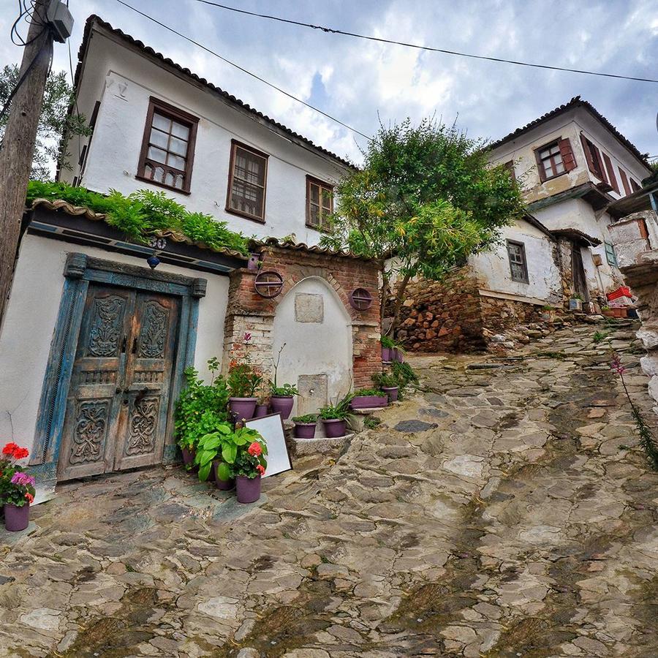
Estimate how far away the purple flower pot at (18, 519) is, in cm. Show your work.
Opposite edges: (14, 504), (14, 532)
True span ≈ 27.5 cm
Span in pixels = 532 − 504 = 28 px
Focal length ≈ 340 px
Depth = focal length × true span ÷ span in pixels = 340 × 27.5 ÷ 28 = 333.9 cm
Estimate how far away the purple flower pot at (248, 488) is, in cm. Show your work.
Opposite edges: (247, 476), (247, 504)
True span ≈ 32.9 cm
Span in pixels = 504 − 476 = 28 px
Depth = focal length × true span ÷ span in pixels = 340 × 32.9 ÷ 28 = 399.5 cm
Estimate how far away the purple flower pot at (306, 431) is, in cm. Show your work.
Opposite edges: (293, 430), (315, 430)
True span ≈ 35.9 cm
Span in pixels = 315 − 293 = 22 px
Depth = focal length × true span ÷ span in pixels = 340 × 35.9 ÷ 22 = 554.8 cm
